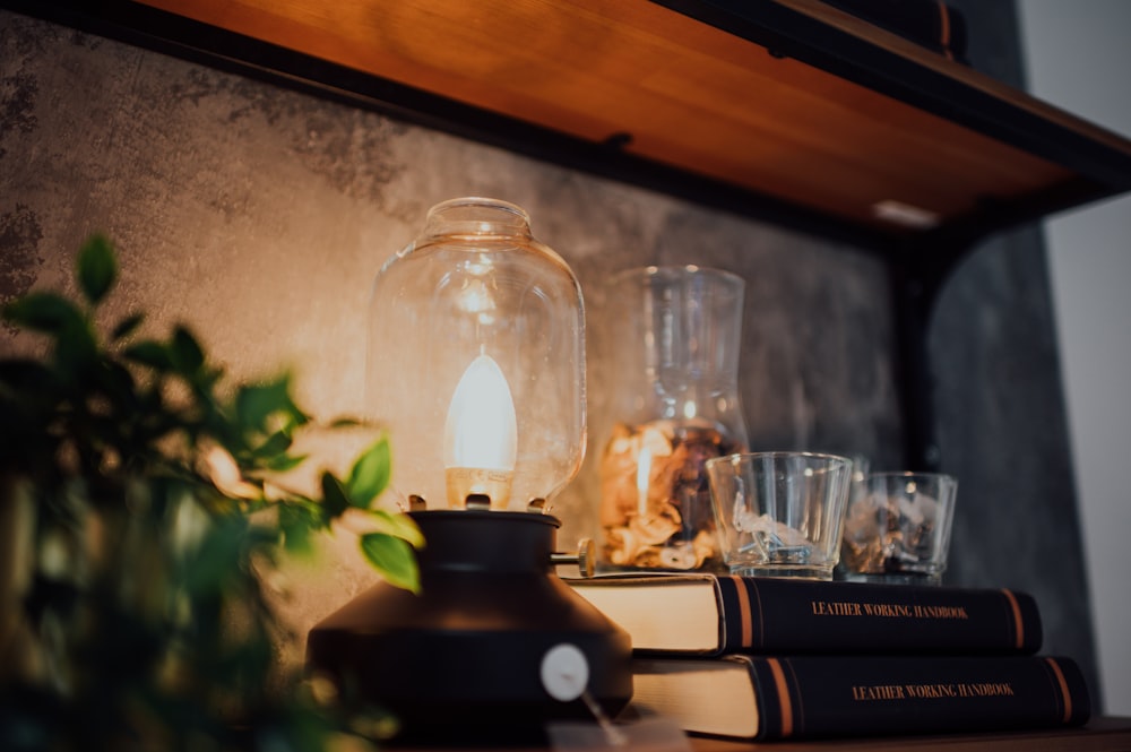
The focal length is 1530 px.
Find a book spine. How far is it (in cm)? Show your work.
Pixel: (914, 693)
Edges: (758, 697), (1087, 693)
Apparent span = √((1087 - 758)² + (697 - 693)²) = 329 px
Real span ≈ 15.4 cm
Distance from the camera = focal length · real span / apparent span = 1530 · 15.4 / 329 = 71.6 cm
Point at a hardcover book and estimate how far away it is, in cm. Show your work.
Pixel: (811, 615)
Edges: (570, 585), (1038, 625)
Apparent span = √((1038 - 570)² + (625 - 585)²) = 470 px
Real span ≈ 22.2 cm
Distance from the camera = focal length · real span / apparent span = 1530 · 22.2 / 470 = 72.3 cm
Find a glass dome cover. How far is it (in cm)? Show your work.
Pixel: (478, 360)
Edges: (467, 199), (492, 507)
Apparent span = √((492 - 467)² + (507 - 199)²) = 309 px
Real span ≈ 15.9 cm
Distance from the camera = focal length · real span / apparent span = 1530 · 15.9 / 309 = 78.7 cm
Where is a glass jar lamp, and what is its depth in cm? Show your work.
Pixel: (478, 492)
Edges: (478, 198), (478, 736)
Apparent span = 736 - 198 = 538 px
Real span ≈ 25.6 cm
Distance from the camera = focal length · real span / apparent span = 1530 · 25.6 / 538 = 72.8 cm
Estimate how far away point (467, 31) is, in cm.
79.4
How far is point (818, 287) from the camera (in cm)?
107.6
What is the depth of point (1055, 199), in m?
1.009
